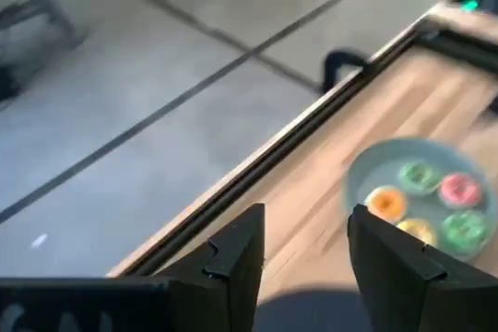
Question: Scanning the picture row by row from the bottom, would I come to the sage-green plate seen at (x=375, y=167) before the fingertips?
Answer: no

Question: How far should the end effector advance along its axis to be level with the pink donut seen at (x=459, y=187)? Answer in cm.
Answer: approx. 25.7 cm

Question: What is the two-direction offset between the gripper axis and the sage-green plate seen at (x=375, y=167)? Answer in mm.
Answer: right: 118 mm, down: 87 mm

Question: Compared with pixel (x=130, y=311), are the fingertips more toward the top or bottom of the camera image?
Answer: top

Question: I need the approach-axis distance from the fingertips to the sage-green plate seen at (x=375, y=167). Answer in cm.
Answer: approx. 30.1 cm

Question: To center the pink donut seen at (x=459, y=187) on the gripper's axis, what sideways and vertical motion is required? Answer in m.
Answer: right: 0.216 m, down: 0.099 m

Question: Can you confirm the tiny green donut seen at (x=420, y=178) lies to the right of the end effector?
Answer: yes

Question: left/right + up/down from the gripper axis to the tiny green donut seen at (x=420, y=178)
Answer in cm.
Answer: right: 17.7 cm, down: 9.7 cm

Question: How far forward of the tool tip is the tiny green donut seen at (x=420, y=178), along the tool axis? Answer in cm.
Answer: approx. 28.4 cm

